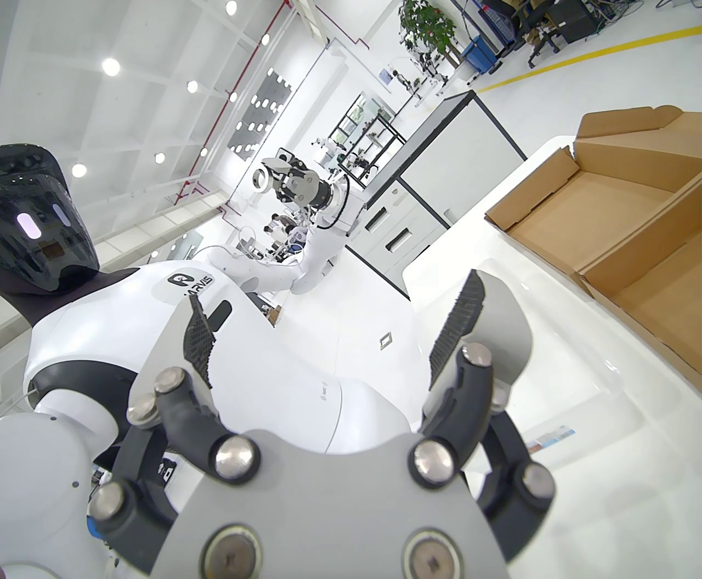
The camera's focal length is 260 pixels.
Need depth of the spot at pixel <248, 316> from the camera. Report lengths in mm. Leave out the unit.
460

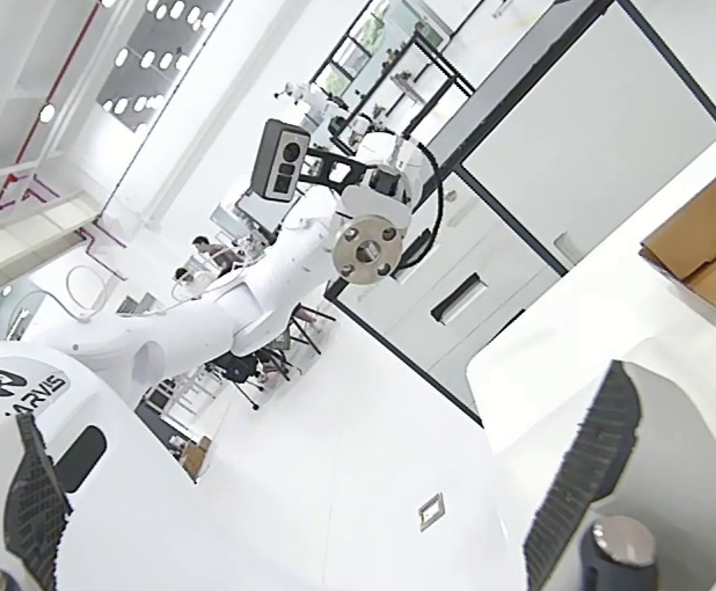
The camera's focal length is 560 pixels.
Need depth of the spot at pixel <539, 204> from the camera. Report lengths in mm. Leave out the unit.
1081

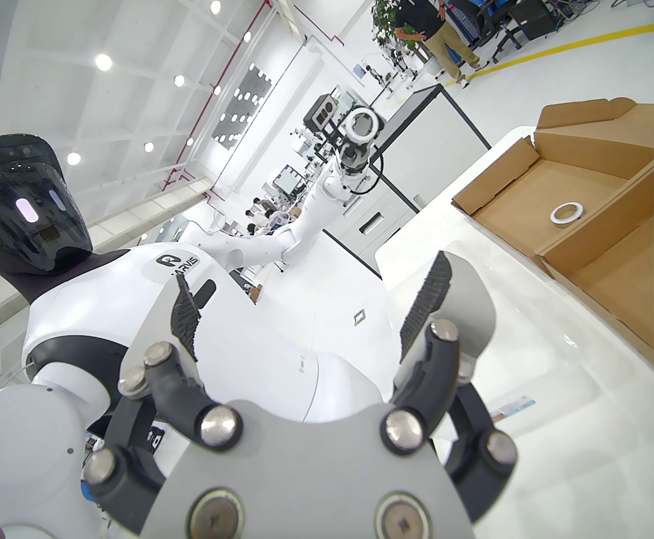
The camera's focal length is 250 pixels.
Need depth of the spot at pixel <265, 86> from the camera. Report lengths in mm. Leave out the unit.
5304

